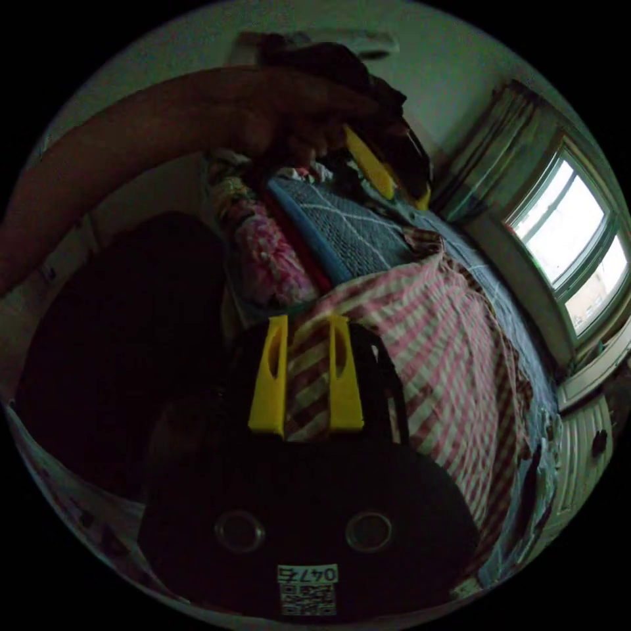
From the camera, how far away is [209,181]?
1.680 ft

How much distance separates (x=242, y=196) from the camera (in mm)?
402
